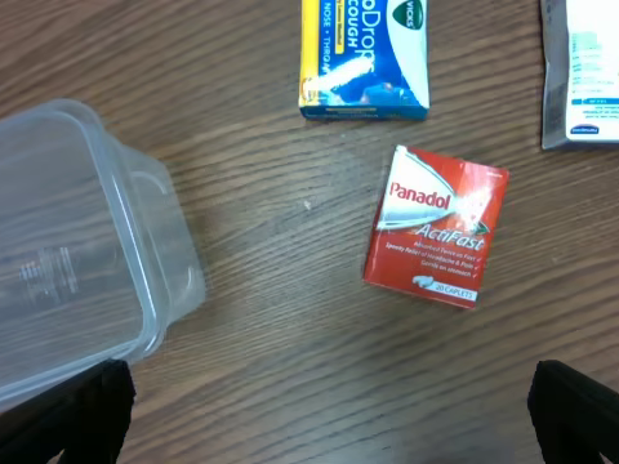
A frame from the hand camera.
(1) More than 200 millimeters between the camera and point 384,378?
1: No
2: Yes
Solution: 2
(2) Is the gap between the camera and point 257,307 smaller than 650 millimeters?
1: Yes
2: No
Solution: 1
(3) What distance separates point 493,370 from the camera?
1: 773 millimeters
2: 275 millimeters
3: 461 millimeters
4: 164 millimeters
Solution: 2
